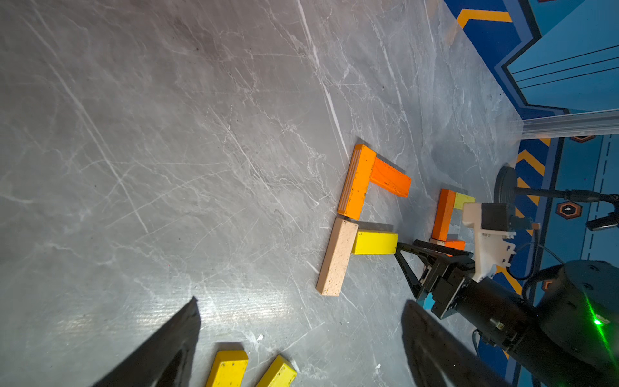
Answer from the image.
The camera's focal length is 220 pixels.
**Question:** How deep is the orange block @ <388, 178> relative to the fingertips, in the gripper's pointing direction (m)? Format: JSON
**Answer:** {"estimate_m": 0.215}

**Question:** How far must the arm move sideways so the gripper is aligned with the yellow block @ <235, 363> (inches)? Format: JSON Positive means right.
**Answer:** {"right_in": -2.6}

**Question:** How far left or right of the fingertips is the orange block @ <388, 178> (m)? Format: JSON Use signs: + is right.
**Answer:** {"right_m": 0.119}

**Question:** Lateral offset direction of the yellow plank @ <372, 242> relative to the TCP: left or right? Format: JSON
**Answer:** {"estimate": "right"}

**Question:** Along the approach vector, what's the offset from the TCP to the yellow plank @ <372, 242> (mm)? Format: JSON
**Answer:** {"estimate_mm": 174}

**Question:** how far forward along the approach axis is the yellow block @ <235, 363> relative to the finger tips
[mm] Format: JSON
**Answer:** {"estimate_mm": 54}

